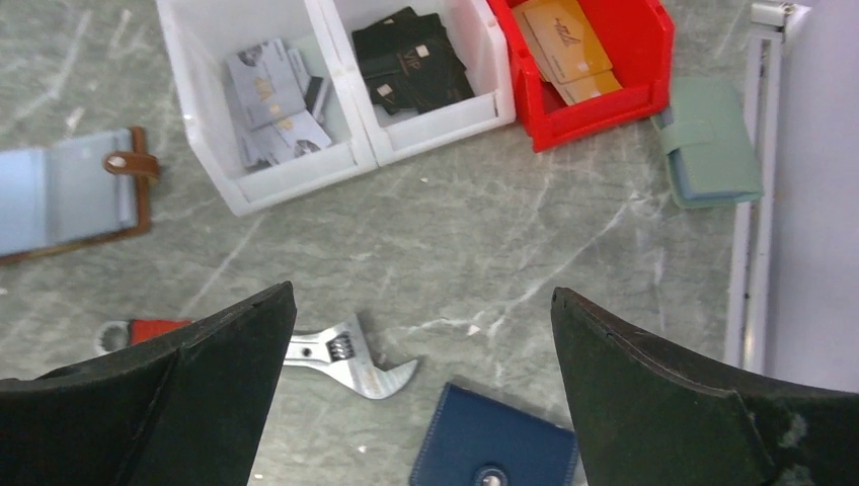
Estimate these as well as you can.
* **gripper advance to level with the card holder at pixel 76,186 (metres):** 0.197
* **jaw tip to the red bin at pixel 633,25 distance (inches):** 13.1
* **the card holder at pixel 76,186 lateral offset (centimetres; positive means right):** -30.9
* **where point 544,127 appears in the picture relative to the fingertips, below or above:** above
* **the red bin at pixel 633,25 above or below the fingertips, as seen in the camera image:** above
